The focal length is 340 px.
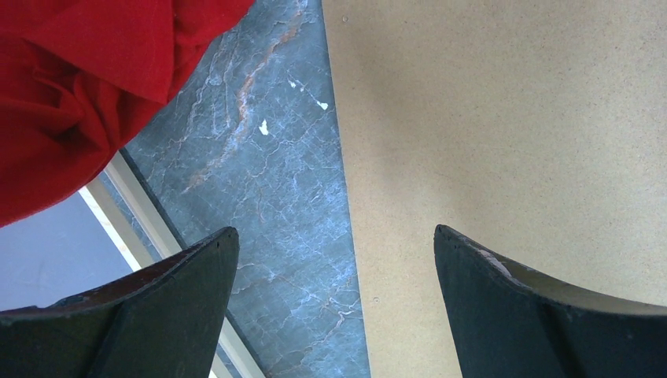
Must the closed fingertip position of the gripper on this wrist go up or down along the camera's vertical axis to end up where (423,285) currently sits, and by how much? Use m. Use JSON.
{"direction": "down", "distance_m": 0.052}

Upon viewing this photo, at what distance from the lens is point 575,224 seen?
0.671 feet

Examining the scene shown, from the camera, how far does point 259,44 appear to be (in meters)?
0.219

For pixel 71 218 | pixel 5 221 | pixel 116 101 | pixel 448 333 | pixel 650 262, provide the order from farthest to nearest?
pixel 71 218, pixel 448 333, pixel 116 101, pixel 650 262, pixel 5 221

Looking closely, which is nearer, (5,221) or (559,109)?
(5,221)

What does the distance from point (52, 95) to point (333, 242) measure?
22.0cm

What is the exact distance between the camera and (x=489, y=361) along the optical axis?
0.094 m

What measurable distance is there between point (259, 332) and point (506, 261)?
278 millimetres

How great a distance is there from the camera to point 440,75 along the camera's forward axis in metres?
0.196

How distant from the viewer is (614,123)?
180 millimetres

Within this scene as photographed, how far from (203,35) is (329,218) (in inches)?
5.75

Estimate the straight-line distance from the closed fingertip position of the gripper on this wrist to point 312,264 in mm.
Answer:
132

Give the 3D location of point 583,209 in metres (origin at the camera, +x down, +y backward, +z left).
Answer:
(0.011, -0.200, -0.145)

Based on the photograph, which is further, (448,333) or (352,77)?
(448,333)

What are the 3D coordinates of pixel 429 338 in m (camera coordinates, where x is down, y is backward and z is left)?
(0.117, -0.267, -0.072)

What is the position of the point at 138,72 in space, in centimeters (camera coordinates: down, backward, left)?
(-7.5, -21.6, 12.8)

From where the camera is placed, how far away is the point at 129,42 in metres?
0.210

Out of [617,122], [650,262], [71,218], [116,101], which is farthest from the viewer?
[71,218]

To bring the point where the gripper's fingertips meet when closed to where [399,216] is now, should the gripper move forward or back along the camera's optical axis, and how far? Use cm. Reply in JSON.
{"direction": "forward", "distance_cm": 8.6}

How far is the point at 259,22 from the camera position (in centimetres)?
21.4

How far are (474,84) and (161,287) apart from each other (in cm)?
18.3

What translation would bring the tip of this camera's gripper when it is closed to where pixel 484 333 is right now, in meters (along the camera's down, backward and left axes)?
(0.022, 0.052, -0.044)

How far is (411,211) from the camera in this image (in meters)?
0.232

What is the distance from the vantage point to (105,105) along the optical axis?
223mm

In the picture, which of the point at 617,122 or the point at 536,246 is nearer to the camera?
the point at 617,122

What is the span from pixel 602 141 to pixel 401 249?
135 millimetres

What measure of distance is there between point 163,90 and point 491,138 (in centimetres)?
20.9
